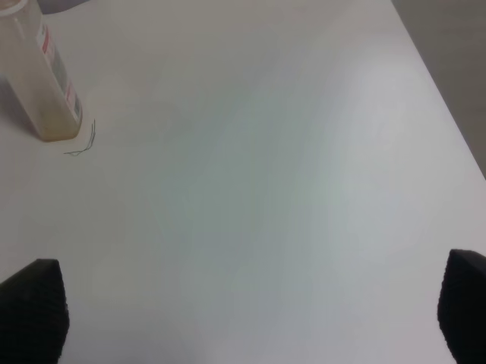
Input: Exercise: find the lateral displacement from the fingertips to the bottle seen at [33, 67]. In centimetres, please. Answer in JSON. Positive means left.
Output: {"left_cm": 18.4}
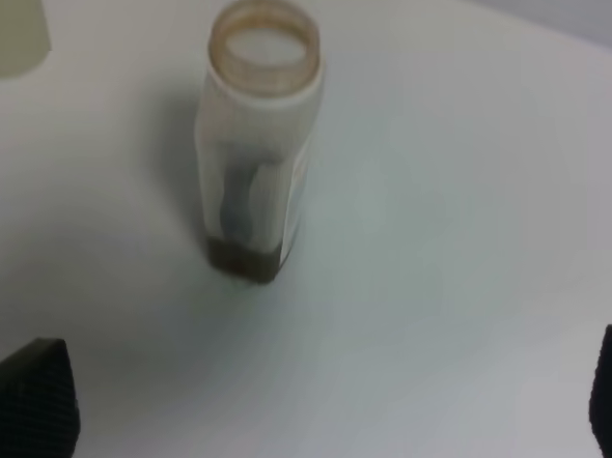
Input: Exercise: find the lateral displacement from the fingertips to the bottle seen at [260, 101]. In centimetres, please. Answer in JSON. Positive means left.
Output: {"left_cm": 2.4}
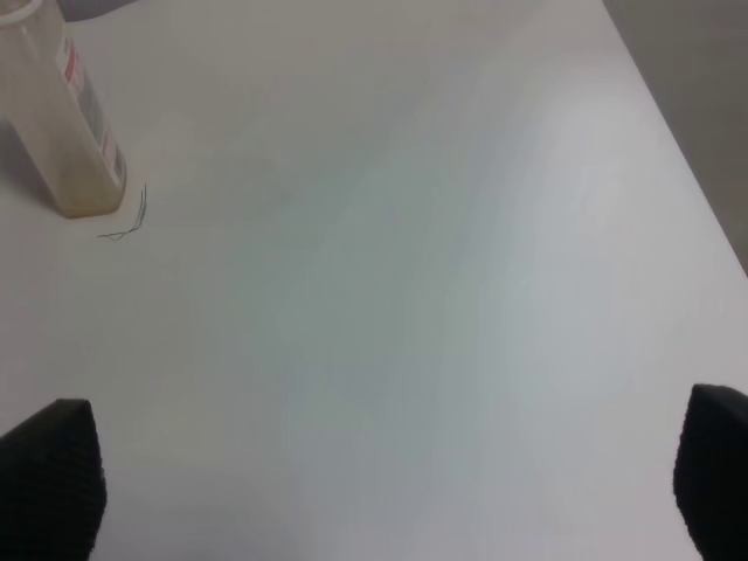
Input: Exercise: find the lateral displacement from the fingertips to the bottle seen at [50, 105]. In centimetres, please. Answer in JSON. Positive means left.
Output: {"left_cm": 18.5}
